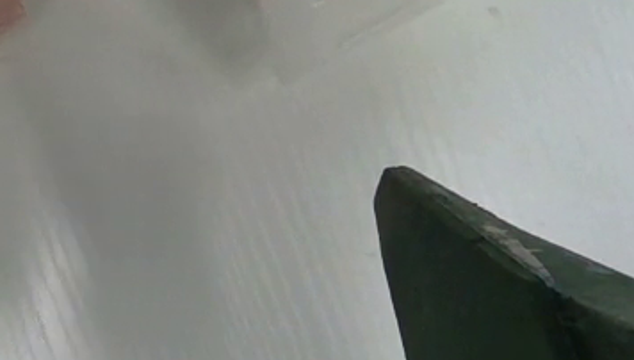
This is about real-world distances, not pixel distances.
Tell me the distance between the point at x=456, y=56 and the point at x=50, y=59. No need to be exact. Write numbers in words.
twelve centimetres
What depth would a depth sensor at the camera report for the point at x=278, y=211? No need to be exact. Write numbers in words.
twenty-three centimetres
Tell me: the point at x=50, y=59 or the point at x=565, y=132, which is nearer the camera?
the point at x=50, y=59
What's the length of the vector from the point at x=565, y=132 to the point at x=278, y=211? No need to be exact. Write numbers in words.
nine centimetres
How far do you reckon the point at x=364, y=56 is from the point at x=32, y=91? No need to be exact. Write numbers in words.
ten centimetres
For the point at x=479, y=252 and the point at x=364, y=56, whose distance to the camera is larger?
the point at x=364, y=56
